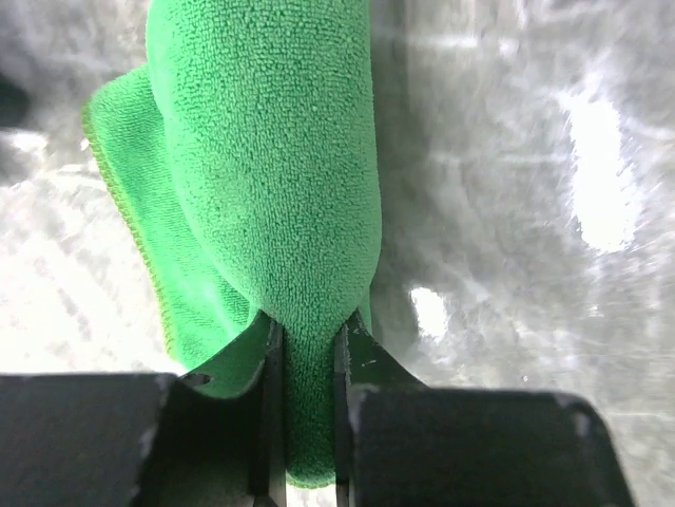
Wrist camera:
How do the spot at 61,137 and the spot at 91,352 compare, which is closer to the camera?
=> spot at 61,137
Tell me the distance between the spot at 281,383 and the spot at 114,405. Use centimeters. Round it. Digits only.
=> 6
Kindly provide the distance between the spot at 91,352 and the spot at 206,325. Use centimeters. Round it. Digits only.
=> 11
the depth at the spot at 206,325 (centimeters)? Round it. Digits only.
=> 19
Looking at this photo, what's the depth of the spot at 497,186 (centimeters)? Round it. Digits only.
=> 14
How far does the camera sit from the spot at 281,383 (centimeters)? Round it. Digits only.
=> 9
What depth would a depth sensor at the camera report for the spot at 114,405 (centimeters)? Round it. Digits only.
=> 3
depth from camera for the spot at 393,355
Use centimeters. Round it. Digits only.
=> 18
